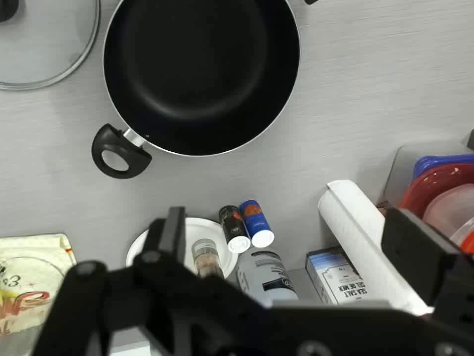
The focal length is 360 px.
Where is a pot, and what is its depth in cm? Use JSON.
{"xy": [202, 74], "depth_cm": 53.0}
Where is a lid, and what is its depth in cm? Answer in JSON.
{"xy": [37, 54], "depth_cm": 49.4}
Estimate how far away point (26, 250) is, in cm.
65.3
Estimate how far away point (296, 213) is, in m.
0.724
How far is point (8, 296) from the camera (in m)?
0.675
